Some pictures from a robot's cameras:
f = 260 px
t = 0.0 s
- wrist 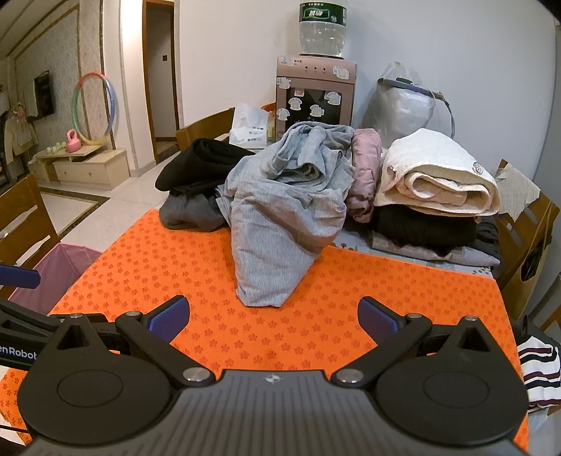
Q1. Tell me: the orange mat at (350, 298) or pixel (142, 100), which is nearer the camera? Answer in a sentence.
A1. It's the orange mat at (350, 298).

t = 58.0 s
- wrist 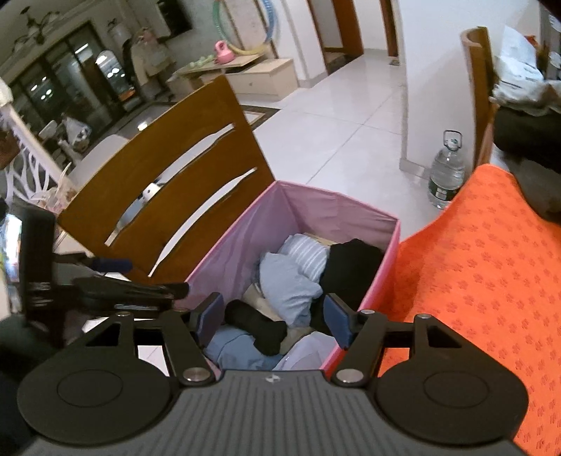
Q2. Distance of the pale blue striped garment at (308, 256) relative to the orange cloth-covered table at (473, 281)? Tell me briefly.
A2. 364 mm or so.

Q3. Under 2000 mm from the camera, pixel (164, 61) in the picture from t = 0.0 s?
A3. No.

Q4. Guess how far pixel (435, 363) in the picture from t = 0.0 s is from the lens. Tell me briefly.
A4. Roughly 54 mm from the viewpoint.

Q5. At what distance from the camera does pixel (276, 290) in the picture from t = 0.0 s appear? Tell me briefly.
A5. Somewhere near 356 mm.

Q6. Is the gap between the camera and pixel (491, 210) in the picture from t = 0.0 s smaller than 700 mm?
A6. Yes.

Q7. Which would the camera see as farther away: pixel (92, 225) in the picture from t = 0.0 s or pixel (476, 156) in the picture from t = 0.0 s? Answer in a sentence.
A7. Pixel (92, 225) in the picture from t = 0.0 s lies farther out.

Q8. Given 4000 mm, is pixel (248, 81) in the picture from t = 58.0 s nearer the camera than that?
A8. Yes.

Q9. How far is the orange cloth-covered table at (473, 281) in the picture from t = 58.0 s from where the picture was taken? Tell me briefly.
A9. Depth: 204 mm.

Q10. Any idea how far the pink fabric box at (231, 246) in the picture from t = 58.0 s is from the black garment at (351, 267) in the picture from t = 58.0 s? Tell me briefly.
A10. About 232 mm, straight-line.

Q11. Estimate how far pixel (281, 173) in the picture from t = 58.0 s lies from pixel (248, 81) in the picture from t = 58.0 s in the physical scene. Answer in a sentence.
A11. They're about 1327 mm apart.

